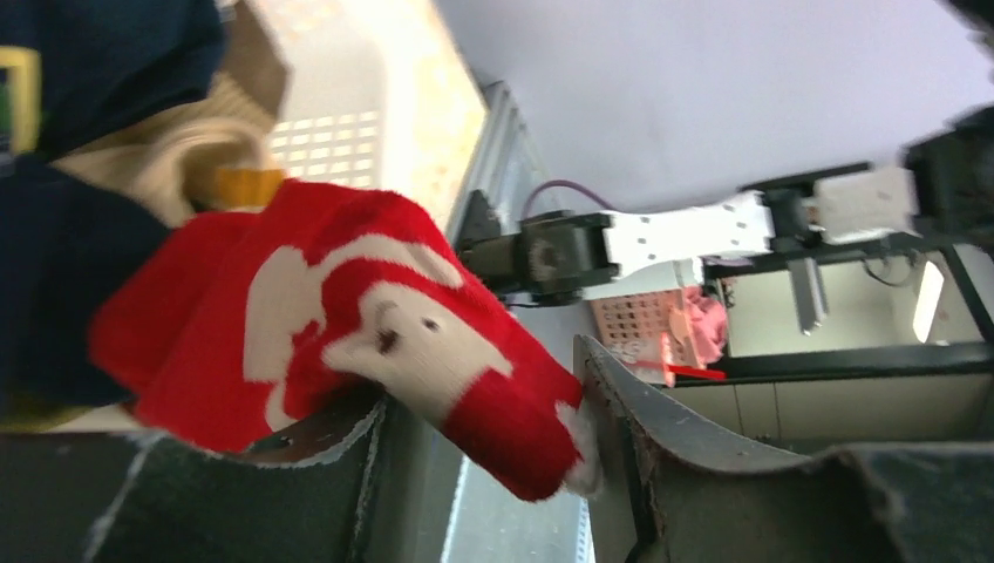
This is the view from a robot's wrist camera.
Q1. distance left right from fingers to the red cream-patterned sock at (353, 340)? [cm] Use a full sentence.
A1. For the fingers to line up with the red cream-patterned sock at (353, 340), the hand should shift 3.0 cm to the left.

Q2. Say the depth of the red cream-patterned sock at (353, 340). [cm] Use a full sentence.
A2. The depth of the red cream-patterned sock at (353, 340) is 10.1 cm.

